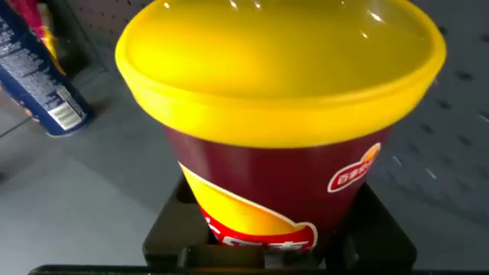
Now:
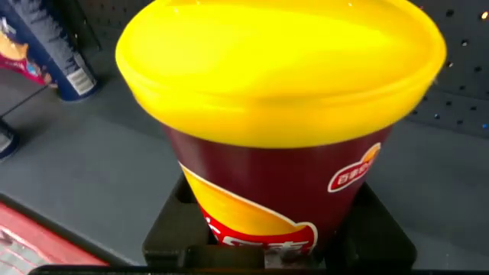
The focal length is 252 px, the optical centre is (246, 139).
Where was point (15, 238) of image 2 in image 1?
out of view
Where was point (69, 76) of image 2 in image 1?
[51, 111]
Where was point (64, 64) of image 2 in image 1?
[44, 99]
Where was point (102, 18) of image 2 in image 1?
[102, 40]
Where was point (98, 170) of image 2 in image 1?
[59, 236]
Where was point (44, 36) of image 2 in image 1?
[18, 70]
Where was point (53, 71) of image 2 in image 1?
[32, 106]
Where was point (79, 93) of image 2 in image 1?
[64, 128]
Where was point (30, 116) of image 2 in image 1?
[12, 149]
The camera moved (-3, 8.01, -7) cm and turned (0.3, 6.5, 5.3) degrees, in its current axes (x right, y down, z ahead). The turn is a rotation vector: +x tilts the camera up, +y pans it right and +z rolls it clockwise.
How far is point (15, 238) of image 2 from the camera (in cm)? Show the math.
Same point in image 1: out of view, so can't triangulate
Depth ≈ 27.6 cm
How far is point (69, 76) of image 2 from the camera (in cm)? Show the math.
Same point in image 1: (51, 111)
Lens distortion: small
With the camera's turn undone = (51, 111) rotated by (-0.3, -6.5, -5.3) degrees = (-1, 131)
Disparity in x = -1 - 69 = -70 px
Pixels from centre = -1 - 246 = -247 px
Depth = (focal length · move right - pixels from centre · move ahead) / disparity = (252 · (-3) - (-247) · (-7)) / (-70) = (-756 - 1729) / (-70) = -2485 / (-70) = 35.5 cm
